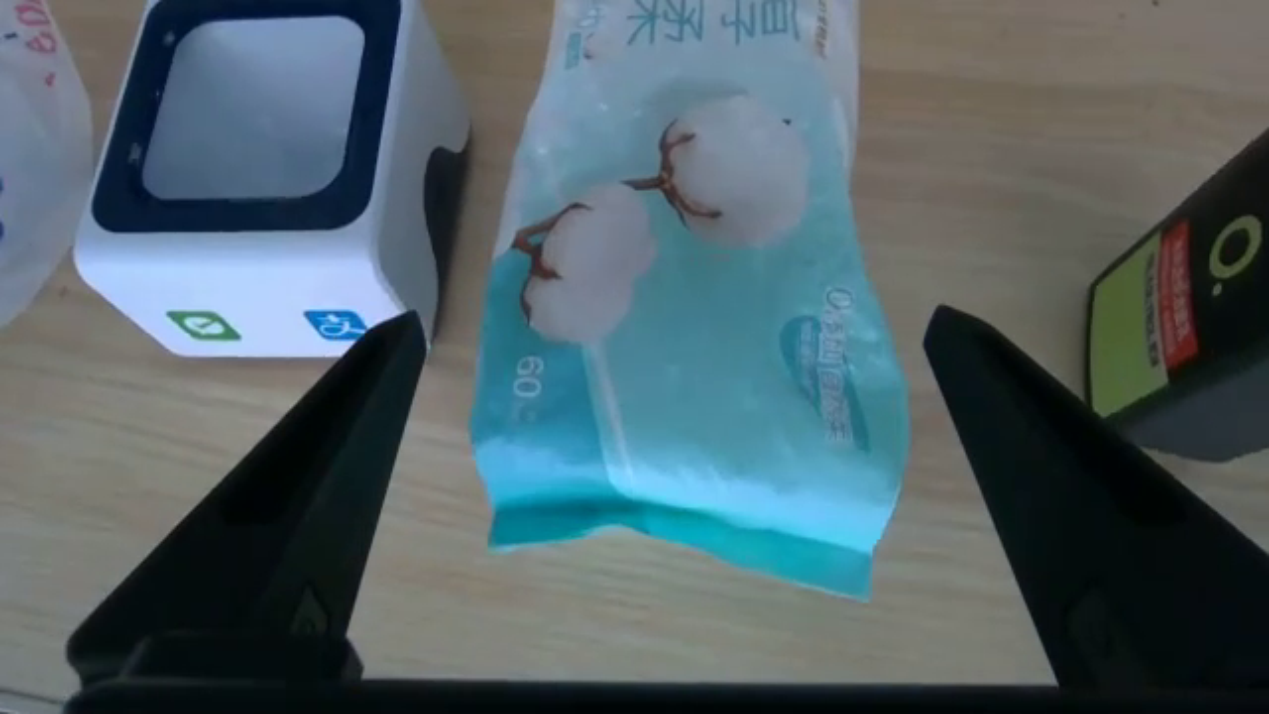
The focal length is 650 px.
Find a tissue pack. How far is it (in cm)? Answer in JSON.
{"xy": [692, 447], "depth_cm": 15.4}
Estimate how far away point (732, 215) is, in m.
0.17
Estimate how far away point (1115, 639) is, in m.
0.08
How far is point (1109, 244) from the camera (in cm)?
23.2
